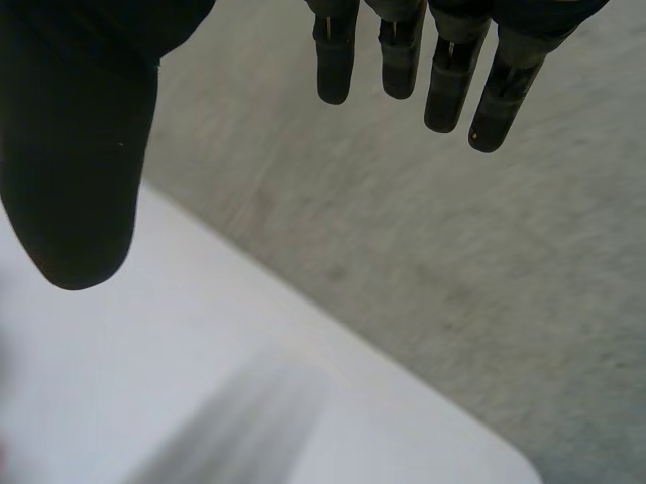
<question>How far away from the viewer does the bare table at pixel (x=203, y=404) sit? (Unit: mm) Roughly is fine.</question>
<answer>Depth: 400 millimetres.</answer>
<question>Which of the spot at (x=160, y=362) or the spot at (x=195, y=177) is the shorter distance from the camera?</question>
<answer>The closer one is the spot at (x=160, y=362).</answer>
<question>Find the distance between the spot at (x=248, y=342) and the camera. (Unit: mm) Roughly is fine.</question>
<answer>I'd estimate 514 millimetres.</answer>
